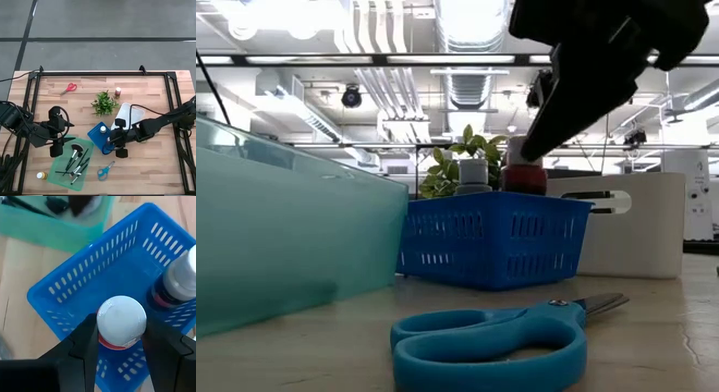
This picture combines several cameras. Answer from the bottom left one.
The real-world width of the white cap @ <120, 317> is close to 1 inch.
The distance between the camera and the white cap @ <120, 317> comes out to 4 inches.
